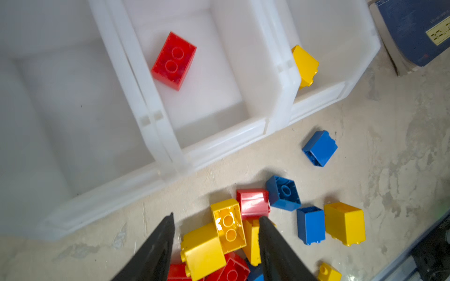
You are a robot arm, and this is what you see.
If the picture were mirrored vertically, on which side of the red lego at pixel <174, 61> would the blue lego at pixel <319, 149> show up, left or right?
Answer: right
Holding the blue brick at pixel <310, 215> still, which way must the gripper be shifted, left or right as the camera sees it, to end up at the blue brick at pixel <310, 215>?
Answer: right
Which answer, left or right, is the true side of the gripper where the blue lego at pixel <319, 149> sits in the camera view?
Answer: right
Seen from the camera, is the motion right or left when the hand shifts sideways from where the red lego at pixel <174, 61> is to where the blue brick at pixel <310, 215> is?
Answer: right
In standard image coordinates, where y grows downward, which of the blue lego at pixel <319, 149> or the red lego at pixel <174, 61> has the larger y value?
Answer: the blue lego
